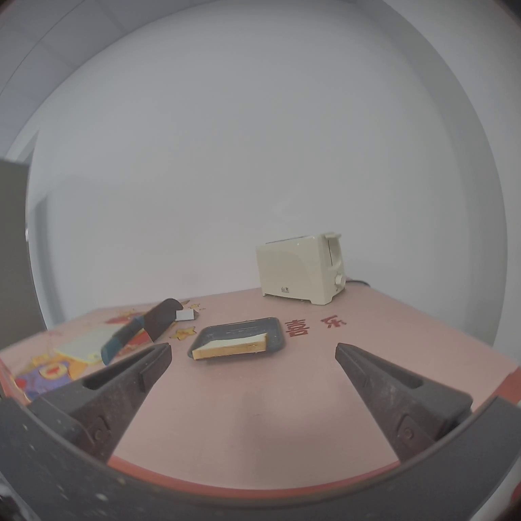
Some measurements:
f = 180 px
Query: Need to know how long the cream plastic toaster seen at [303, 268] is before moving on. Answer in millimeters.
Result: 229 mm
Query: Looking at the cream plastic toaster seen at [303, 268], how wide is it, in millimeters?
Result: 147 mm
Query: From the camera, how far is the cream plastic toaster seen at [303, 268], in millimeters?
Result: 397 mm
